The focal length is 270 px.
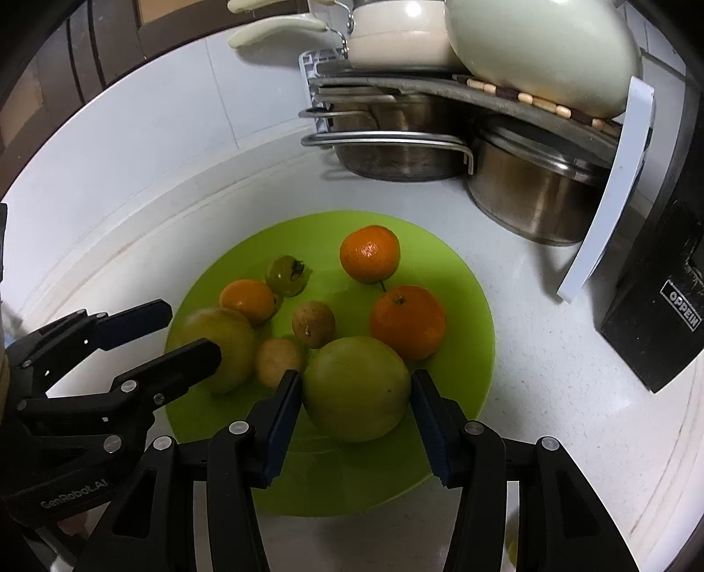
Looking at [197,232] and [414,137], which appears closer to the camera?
[414,137]

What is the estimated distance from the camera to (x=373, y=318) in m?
0.141

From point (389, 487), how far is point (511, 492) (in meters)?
0.069

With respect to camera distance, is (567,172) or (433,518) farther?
(567,172)

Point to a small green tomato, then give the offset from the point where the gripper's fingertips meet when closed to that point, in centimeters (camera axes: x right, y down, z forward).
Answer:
(286, 275), offset (-4.7, -5.4, 4.7)

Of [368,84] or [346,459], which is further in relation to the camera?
[368,84]

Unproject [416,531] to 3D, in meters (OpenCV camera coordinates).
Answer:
(0.030, 0.113, 0.096)

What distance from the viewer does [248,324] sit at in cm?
14.5

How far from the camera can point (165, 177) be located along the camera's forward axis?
29.8 centimetres

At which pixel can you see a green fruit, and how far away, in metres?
(357, 390), 0.102 metres

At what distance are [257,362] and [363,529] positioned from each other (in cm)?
10.6

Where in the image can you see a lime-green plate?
(467,282)

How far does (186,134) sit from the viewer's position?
0.898 feet

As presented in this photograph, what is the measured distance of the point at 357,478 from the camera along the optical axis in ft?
0.347

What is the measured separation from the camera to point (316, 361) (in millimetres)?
114

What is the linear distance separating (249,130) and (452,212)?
1.032ft

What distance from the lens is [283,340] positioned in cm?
14.5

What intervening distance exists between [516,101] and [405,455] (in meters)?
0.204

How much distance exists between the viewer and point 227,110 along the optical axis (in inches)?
11.15

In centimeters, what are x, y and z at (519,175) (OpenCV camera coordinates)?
(13.3, -10.3, 17.4)
